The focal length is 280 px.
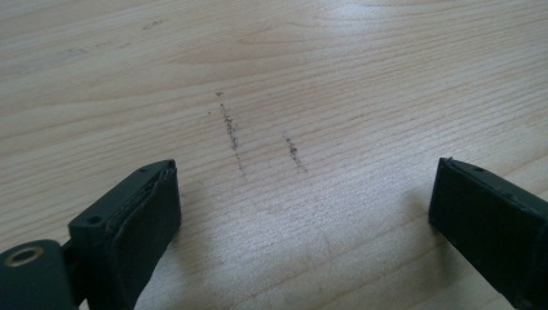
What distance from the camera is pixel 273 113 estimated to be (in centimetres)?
12.0

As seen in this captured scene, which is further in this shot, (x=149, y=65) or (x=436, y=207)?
(x=149, y=65)

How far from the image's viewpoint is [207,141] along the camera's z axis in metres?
0.116

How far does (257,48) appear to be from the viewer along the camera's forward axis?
0.135 metres

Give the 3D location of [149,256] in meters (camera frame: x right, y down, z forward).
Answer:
(-0.032, 0.026, 0.072)

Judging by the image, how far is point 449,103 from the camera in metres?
0.118

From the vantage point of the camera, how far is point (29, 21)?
150 millimetres

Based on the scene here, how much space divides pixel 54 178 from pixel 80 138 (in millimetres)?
19

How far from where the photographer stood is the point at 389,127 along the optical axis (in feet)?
0.376

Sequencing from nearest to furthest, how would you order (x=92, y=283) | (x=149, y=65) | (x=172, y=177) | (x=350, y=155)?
(x=92, y=283), (x=172, y=177), (x=350, y=155), (x=149, y=65)

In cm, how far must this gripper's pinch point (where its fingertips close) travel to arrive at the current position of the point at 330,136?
2.0

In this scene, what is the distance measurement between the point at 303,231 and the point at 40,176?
0.352 ft

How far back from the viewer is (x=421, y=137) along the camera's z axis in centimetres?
11.2

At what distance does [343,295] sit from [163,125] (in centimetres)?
9.5

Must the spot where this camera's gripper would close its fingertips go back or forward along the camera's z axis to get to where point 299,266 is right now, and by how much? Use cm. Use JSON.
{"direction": "back", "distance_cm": 1.9}

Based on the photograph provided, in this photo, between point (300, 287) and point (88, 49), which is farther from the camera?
point (88, 49)

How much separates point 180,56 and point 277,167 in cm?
7.5

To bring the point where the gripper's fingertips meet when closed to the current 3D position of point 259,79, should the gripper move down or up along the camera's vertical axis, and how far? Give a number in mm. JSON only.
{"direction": "up", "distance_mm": 42}

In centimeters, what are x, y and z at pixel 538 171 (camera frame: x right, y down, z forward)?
(9.9, 0.6, 10.4)

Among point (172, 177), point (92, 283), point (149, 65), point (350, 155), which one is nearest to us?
point (92, 283)

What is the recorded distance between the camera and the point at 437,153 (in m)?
0.109

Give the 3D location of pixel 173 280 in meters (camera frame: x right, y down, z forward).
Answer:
(-0.034, 0.043, 0.095)

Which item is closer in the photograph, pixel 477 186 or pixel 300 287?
pixel 477 186

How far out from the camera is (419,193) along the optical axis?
0.338 ft

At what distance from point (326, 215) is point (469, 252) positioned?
4.3cm

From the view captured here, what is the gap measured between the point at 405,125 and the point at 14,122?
0.556 ft

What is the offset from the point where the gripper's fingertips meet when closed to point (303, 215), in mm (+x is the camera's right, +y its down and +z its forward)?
(1, 14, -12)
